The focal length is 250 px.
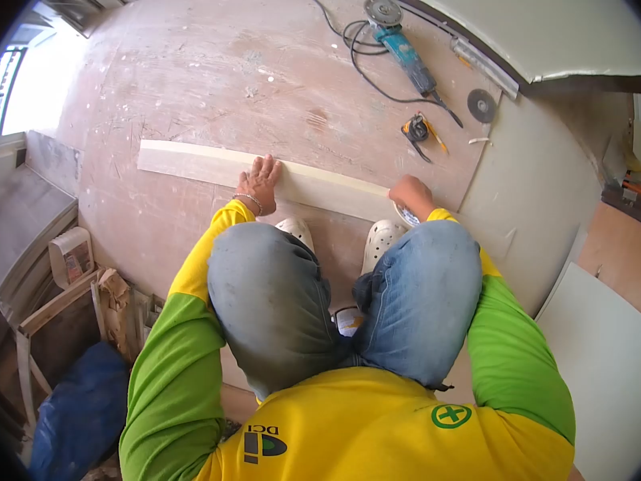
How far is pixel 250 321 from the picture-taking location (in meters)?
0.244

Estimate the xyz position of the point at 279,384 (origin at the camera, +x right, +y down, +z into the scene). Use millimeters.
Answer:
(-59, 201, 303)

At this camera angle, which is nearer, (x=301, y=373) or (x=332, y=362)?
(x=301, y=373)

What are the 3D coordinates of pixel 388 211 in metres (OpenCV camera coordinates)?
(0.177, -0.075, 0.626)

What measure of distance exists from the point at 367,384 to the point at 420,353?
0.079 meters

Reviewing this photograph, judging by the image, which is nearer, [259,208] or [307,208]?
[259,208]

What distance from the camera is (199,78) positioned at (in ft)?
1.634

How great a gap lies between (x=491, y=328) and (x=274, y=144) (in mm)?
577

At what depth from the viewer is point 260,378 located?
302mm

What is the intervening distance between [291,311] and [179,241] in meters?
0.531

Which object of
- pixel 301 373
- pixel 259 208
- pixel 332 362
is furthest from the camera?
pixel 259 208

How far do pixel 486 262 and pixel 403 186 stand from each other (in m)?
0.258

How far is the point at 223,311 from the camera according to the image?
24.7cm

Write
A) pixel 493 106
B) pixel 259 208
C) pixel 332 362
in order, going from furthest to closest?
pixel 493 106
pixel 259 208
pixel 332 362

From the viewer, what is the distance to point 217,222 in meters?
0.387

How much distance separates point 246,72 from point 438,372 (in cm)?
74.4

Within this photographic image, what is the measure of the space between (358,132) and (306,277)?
434mm

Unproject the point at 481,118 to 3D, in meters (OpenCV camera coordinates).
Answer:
(0.461, -0.357, 0.542)

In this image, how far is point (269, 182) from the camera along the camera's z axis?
519mm

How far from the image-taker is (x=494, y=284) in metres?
0.274

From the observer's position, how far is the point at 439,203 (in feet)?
2.075

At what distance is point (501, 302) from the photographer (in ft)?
0.837

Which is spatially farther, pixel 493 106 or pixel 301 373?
pixel 493 106
